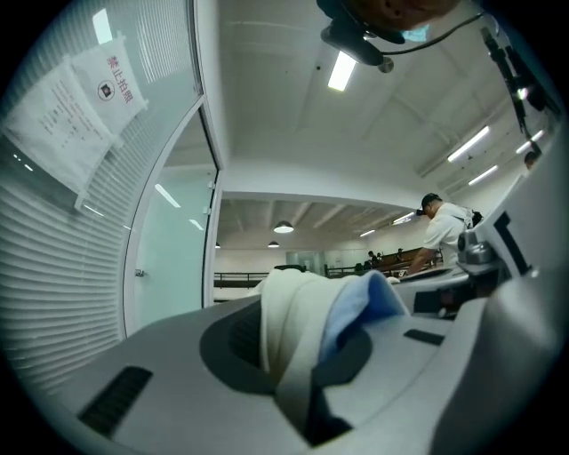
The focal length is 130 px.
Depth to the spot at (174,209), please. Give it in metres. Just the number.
0.70
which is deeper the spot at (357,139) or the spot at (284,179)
spot at (357,139)
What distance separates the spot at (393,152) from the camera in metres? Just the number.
2.33
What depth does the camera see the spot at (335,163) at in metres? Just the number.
2.05
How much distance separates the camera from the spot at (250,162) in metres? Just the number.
1.77
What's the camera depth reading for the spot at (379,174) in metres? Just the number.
2.20
